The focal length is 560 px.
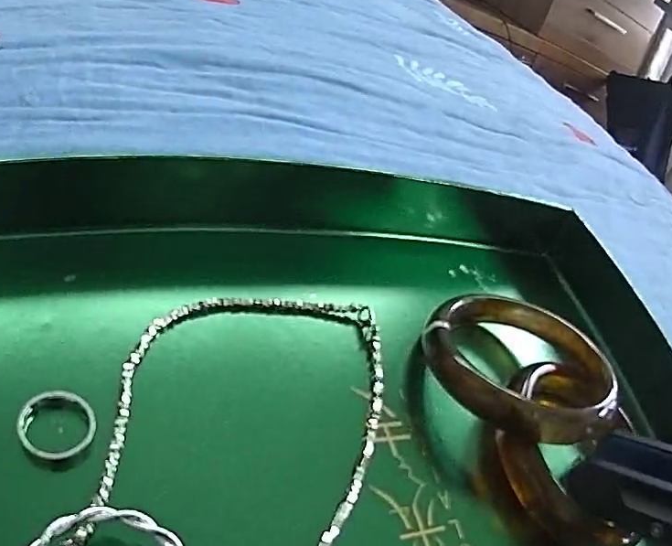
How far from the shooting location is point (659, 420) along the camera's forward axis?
223 millimetres

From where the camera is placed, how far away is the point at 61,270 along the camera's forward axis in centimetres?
17.1

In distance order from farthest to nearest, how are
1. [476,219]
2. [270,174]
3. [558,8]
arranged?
[558,8] → [476,219] → [270,174]

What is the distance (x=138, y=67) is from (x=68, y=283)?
0.202 m

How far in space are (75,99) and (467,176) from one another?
0.759ft

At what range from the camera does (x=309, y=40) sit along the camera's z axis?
1.499 feet

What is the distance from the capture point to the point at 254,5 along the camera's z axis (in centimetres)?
50.3

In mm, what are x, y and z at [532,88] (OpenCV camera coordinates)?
(254, -239, 653)

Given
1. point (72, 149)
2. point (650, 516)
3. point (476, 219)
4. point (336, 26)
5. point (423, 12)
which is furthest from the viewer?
point (423, 12)

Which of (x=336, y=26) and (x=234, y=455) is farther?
(x=336, y=26)

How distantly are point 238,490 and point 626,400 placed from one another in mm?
192

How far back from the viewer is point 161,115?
0.276 meters

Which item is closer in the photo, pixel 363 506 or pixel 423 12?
pixel 363 506

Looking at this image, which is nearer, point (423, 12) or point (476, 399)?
point (476, 399)

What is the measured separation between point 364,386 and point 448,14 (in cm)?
86.7

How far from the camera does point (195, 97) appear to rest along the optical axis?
30.4 centimetres

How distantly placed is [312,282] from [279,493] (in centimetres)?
8.6

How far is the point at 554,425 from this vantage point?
0.161 m

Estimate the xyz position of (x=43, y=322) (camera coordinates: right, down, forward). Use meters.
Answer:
(-0.088, 0.012, 0.154)

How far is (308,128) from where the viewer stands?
1.035 feet

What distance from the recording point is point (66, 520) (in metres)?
0.110

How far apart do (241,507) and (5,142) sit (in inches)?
7.73

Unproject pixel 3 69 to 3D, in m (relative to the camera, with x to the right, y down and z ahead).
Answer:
(-0.182, -0.133, 0.278)
